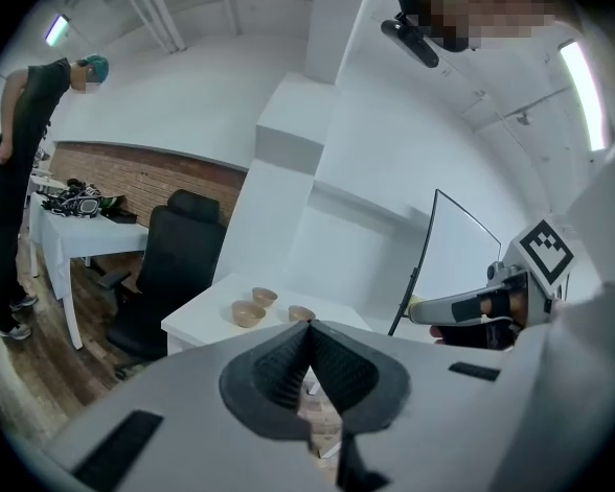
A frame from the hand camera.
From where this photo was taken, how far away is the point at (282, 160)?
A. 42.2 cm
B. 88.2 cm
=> B
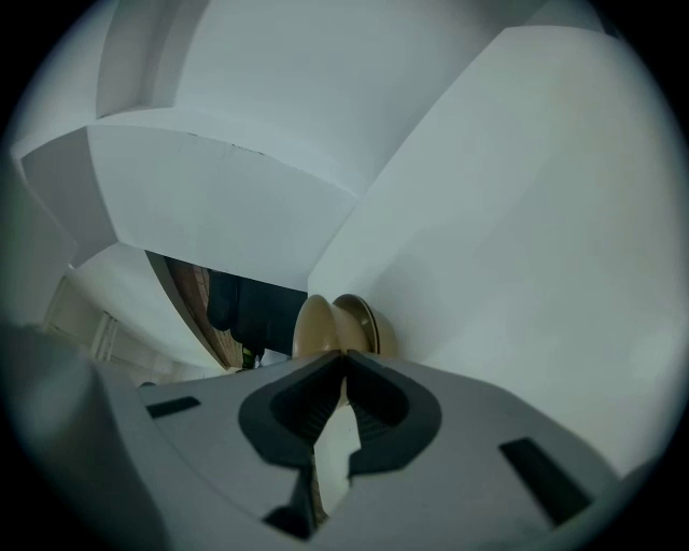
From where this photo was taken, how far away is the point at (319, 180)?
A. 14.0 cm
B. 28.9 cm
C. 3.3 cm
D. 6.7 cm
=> B
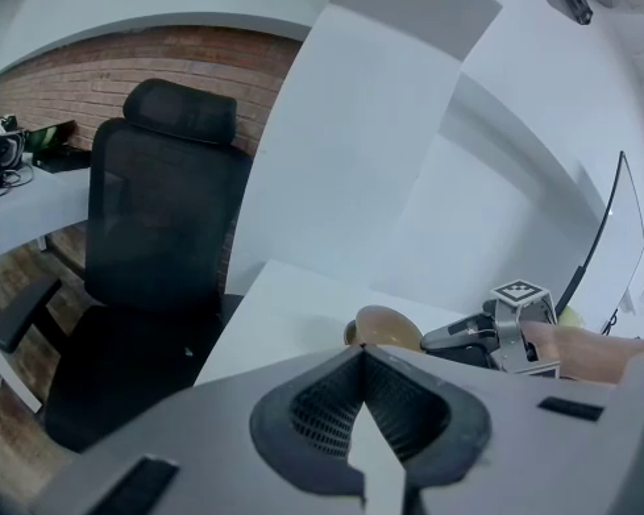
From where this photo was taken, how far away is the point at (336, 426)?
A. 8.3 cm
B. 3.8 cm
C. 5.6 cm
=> A
